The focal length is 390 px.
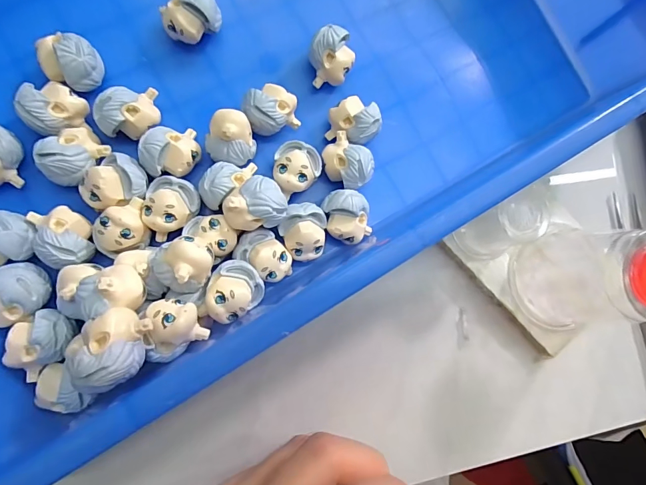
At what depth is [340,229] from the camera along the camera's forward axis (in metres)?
0.195

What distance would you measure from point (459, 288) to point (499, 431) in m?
0.084

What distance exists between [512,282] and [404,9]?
0.170 m

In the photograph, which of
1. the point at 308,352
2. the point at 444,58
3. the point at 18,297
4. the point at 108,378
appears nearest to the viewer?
the point at 108,378

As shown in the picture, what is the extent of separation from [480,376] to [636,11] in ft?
0.693

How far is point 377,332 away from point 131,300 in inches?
4.89

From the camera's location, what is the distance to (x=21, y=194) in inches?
7.42

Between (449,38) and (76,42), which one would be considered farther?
(449,38)

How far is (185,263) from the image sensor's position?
0.159 meters

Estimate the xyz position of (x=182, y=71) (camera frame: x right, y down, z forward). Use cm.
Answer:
(-7.4, -9.0, 20.7)

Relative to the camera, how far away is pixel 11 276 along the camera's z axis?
0.542ft

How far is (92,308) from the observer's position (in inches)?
5.90

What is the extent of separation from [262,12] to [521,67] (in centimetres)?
15.8

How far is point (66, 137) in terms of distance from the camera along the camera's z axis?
0.583 ft

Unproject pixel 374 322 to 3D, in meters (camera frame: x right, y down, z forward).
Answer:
(0.028, 0.044, 0.215)

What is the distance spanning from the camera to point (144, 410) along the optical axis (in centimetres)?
13.7

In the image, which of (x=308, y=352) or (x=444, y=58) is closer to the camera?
(x=308, y=352)

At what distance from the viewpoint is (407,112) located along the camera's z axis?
226 mm

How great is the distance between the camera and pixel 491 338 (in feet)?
0.740

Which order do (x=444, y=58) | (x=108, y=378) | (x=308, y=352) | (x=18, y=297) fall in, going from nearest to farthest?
(x=108, y=378)
(x=18, y=297)
(x=308, y=352)
(x=444, y=58)

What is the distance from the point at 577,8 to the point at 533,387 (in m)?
0.222

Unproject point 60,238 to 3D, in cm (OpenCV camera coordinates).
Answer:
(-11.3, -0.2, 16.9)

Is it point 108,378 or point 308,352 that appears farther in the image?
point 308,352
